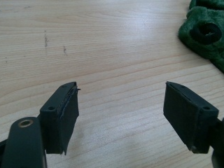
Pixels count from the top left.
Operator: Where along the depth axis is pixel <8, 65>, counting from the camera? Reply in plain English.
Robot: Pixel <8, 65> is at a depth of 15.9cm.
Operator: Which is farther from the spot the photo was taken from, pixel <203, 75> or pixel <162, 129>? Reply in plain English.
Robot: When pixel <203, 75> and pixel <162, 129> are compared by camera distance, the farther is pixel <203, 75>.
Operator: In terms of distance to the camera, which is greater: pixel <27, 123> or pixel <46, 43>? Reply in plain English.
Robot: For pixel <27, 123> versus pixel <46, 43>, the deeper object is pixel <46, 43>.
Operator: Relative to the camera, is pixel <192, 66> farther off than pixel <4, 73>? True or false?
Robot: True
Operator: how far is it pixel <162, 129> to pixel <4, 73>
Reply in plain English.
Robot: In the real scene, pixel <162, 129> and pixel <4, 73> are separated by 16.8cm, point to point.
